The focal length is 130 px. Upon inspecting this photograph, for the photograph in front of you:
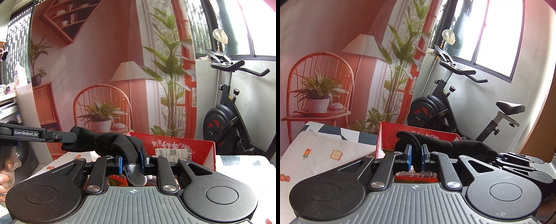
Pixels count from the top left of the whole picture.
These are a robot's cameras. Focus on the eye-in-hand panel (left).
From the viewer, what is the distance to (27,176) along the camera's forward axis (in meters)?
1.04

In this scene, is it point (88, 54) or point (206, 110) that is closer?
point (88, 54)

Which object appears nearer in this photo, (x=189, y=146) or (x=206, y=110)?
(x=189, y=146)

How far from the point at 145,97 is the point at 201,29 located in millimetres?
1394

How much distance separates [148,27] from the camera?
2.368 feet

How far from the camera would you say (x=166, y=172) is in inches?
2.90

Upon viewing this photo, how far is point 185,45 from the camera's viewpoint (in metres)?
0.77

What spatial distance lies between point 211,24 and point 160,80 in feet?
4.42

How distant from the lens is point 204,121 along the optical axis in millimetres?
1196

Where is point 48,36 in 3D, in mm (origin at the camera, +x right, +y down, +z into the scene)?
(-632, -644, 676)

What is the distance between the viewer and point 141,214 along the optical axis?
0.04 meters

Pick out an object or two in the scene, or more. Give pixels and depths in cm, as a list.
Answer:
- glove (110, 143): 13.2 cm

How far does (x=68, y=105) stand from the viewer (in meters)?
0.86

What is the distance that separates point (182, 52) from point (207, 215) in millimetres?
982

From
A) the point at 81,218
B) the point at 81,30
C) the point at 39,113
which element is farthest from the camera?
the point at 39,113

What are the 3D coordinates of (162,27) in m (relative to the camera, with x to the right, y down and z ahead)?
(0.222, -0.661, 0.725)

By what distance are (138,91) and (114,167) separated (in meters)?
0.81

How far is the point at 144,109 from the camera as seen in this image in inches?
35.83
